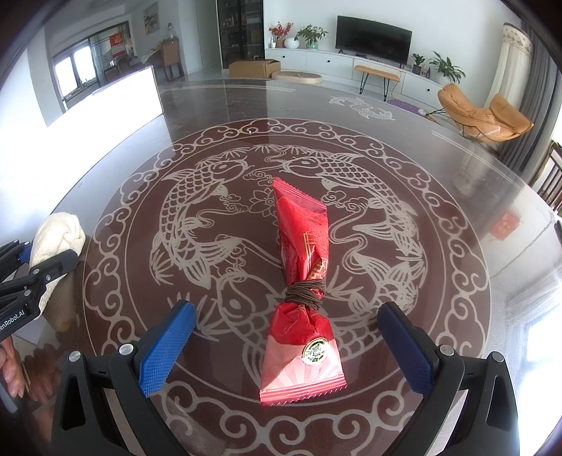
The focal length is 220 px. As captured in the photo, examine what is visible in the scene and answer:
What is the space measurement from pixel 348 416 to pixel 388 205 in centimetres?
14.9

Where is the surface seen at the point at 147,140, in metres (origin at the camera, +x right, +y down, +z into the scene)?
(-0.195, -0.143, 0.236)

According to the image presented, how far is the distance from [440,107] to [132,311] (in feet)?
9.151

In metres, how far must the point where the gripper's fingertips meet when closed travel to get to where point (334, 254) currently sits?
0.041

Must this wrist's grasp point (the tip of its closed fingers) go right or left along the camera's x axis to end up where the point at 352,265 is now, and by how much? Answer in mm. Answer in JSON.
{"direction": "right", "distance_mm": 40}

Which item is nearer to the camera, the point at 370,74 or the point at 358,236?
the point at 358,236

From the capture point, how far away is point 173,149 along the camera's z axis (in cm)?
21.2

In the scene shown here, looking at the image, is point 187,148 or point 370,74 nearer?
point 187,148

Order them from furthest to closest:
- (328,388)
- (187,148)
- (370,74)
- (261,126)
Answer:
(370,74) → (261,126) → (187,148) → (328,388)

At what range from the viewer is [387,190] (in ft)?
0.551

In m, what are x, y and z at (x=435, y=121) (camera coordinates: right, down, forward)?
(1.383, -1.101, 1.399)

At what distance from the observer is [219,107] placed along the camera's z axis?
281 millimetres

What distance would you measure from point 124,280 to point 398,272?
186mm

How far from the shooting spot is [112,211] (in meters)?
0.158

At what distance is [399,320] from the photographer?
0.272ft

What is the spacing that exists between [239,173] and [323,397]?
0.175 metres

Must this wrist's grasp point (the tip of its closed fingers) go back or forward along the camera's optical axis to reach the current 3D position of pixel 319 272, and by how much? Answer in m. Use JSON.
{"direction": "back", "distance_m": 0.038}

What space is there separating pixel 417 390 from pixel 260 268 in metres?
0.104

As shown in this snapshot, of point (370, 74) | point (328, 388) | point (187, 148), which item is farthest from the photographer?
point (370, 74)

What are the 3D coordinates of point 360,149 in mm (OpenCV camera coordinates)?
(79, -96, 203)

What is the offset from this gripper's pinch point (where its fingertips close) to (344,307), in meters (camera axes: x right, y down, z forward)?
(0.032, 0.000, -0.016)

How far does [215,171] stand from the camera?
0.593ft

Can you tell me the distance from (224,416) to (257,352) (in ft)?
0.134

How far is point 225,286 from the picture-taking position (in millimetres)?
120

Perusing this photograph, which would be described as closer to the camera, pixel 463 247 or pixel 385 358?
pixel 385 358

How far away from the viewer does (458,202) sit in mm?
165

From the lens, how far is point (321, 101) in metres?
0.290
